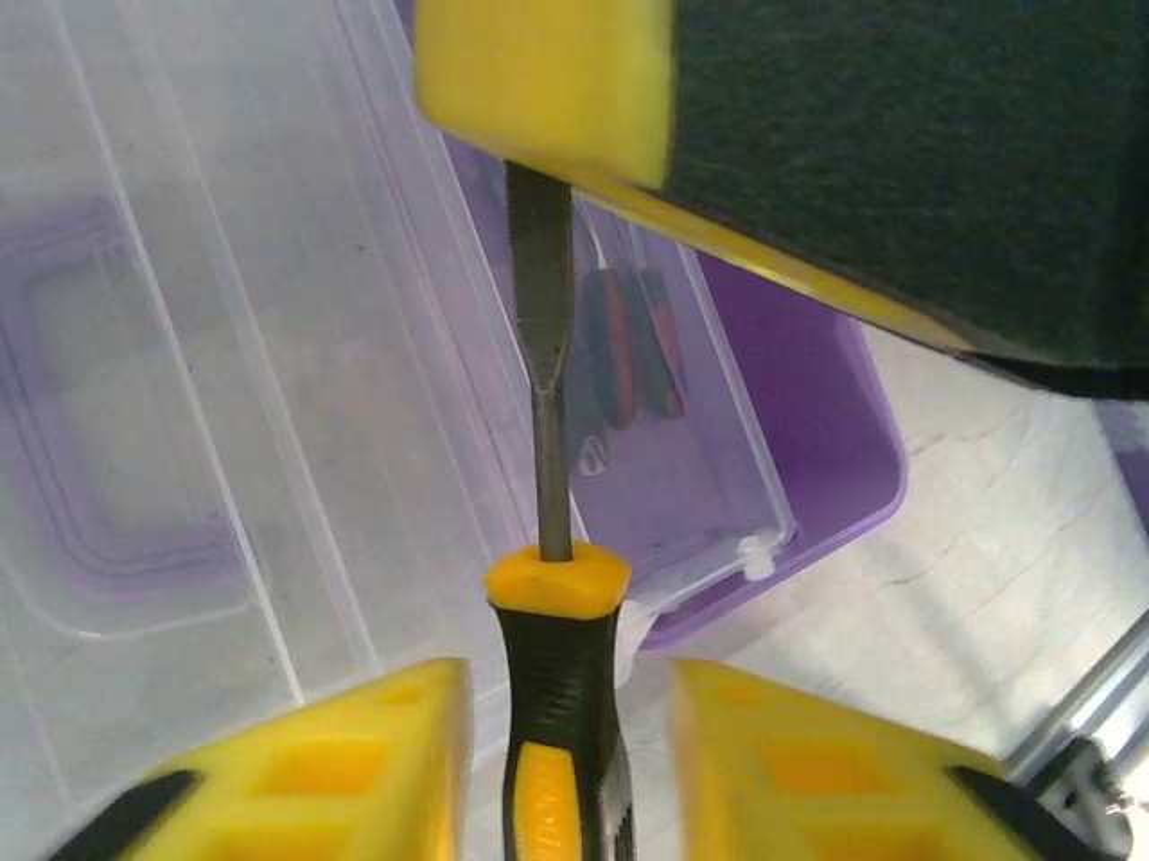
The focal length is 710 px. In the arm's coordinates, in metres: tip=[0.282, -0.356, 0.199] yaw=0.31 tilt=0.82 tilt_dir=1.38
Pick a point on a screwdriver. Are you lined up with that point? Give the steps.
Screwdriver: at (561, 662)
Spot straight below the gripper: (570, 699)
Offset right in the picture ≈ -0.008 m
Offset up in the picture ≈ 0.006 m
Picture right, in the arm's axes = (cos(yaw), sin(yaw)) = (cos(0.31), sin(0.31)) = (0.952, 0.305)
Picture up, in the arm's axes = (-sin(yaw), cos(yaw)) = (-0.305, 0.952)
Move = offset right · picture right + offset up · picture up = -0.008 · (0.952, 0.305) + 0.006 · (-0.305, 0.952) = (-0.009, 0.003) m
Goal = tip + move = (0.282, -0.356) + (-0.009, 0.003) = (0.273, -0.353) m
Length of the move = √((-0.009)² + 0.003²) = 0.009 m
Lined up (within 0.02 m)? 0.009 < 0.02, so yes
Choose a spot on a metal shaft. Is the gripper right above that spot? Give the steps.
Metal shaft: at (544, 357)
Spot straight below the gripper: (570, 699)
Offset right in the picture ≈ -0.012 m
Offset up in the picture ≈ 0.040 m
Picture right, in the arm's axes = (cos(yaw), sin(yaw)) = (cos(0.31), sin(0.31)) = (0.952, 0.305)
Picture up, in the arm's axes = (-sin(yaw), cos(yaw)) = (-0.305, 0.952)
Move = offset right · picture right + offset up · picture up = -0.012 · (0.952, 0.305) + 0.040 · (-0.305, 0.952) = (-0.024, 0.034) m
Goal = tip + move = (0.282, -0.356) + (-0.024, 0.034) = (0.258, -0.322) m
Length of the move = √((-0.024)² + 0.034²) = 0.042 m
Lined up (within 0.02 m)? 0.042 ≥ 0.02, so no
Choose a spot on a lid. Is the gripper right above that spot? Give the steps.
Lid: at (236, 357)
Spot straight below the gripper: (570, 699)
Offset right in the picture ≈ -0.041 m
Offset up in the picture ≈ 0.097 m
Picture right, in the arm's axes = (cos(yaw), sin(yaw)) = (cos(0.31), sin(0.31)) = (0.952, 0.305)
Picture up, in the arm's axes = (-sin(yaw), cos(yaw)) = (-0.305, 0.952)
Move = offset right · picture right + offset up · picture up = -0.041 · (0.952, 0.305) + 0.097 · (-0.305, 0.952) = (-0.069, 0.080) m
Goal = tip + move = (0.282, -0.356) + (-0.069, 0.080) = (0.213, -0.276) m
Length of the move = √((-0.069)² + 0.080²) = 0.106 m
Lined up (within 0.02 m)? 0.106 ≥ 0.02, so no
